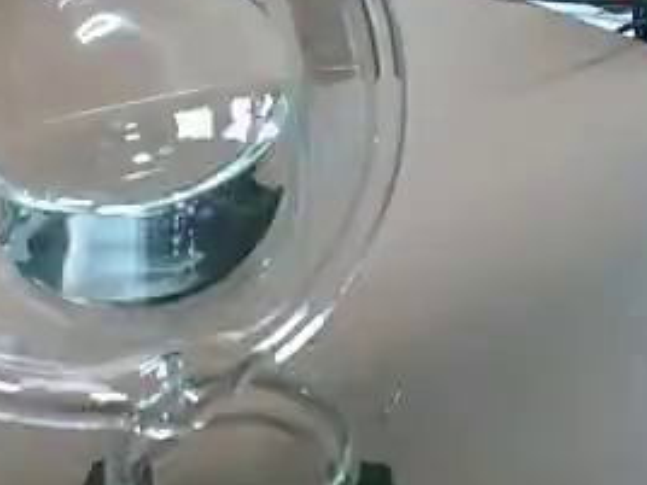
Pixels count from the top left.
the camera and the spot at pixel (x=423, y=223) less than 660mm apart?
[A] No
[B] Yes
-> [B] Yes
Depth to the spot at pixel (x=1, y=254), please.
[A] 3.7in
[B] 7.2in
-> [B] 7.2in
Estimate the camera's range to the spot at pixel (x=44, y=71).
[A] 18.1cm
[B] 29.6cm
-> [A] 18.1cm
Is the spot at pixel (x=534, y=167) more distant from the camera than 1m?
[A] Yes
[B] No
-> [B] No
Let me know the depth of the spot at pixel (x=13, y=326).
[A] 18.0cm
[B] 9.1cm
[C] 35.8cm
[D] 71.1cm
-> [A] 18.0cm
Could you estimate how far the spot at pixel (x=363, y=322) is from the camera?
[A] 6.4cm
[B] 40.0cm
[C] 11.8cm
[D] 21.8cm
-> [B] 40.0cm
